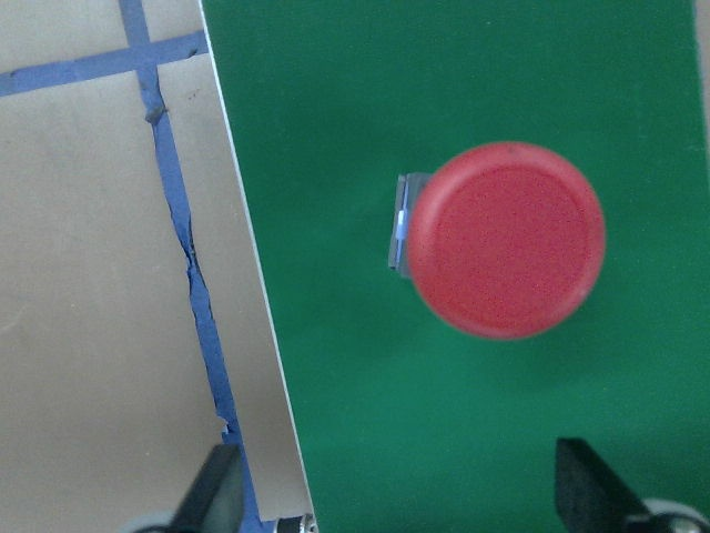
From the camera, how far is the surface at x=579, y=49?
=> Approximately 163 millimeters
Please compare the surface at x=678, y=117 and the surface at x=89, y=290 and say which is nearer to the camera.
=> The surface at x=678, y=117
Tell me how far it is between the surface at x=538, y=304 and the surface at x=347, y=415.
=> Approximately 83 millimeters
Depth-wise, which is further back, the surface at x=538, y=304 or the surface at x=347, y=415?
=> The surface at x=347, y=415
